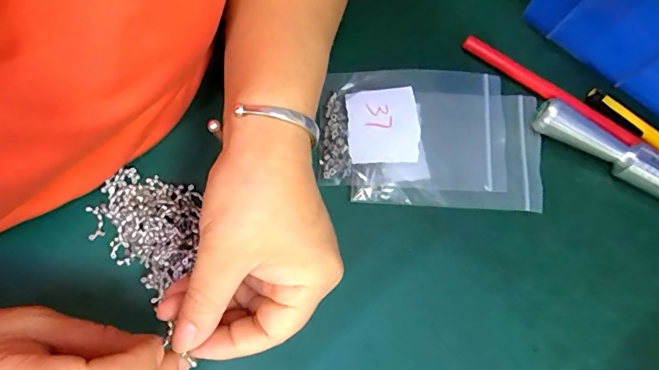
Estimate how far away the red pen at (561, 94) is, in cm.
29.4
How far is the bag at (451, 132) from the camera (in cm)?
29.5
